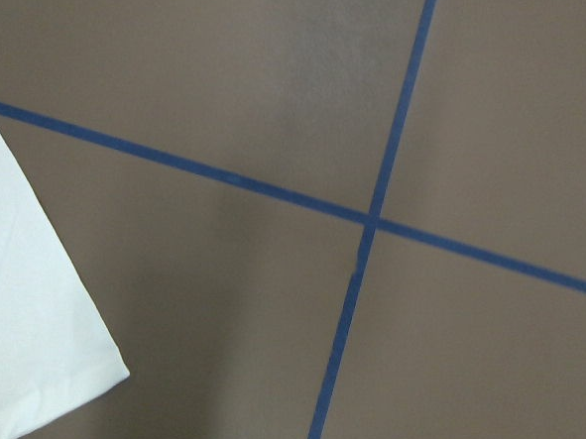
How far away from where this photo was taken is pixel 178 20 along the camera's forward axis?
1.277 ft

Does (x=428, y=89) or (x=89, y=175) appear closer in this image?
(x=89, y=175)

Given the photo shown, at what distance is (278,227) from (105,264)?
5.46 inches

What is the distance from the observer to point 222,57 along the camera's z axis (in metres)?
0.388

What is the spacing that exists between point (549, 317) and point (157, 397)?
12.80 inches

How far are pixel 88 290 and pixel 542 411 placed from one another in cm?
37.7

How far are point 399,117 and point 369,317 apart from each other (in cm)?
17.1

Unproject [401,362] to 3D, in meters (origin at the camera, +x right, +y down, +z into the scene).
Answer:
(0.087, 0.115, 0.370)

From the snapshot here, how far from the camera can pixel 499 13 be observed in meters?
0.410

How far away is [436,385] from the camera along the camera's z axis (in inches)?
14.58

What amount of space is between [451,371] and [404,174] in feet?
0.542

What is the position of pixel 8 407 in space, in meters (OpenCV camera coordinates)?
(-0.210, 0.139, 0.341)

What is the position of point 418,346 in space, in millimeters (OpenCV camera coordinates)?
(102, 103, 373)

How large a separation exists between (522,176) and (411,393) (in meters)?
0.206

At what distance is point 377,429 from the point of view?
363 mm

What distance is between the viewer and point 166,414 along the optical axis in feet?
1.160

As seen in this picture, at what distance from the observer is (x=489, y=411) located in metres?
0.371

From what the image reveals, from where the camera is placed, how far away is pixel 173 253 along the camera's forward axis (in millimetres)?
367

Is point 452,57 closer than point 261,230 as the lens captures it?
No

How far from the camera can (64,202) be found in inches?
14.41
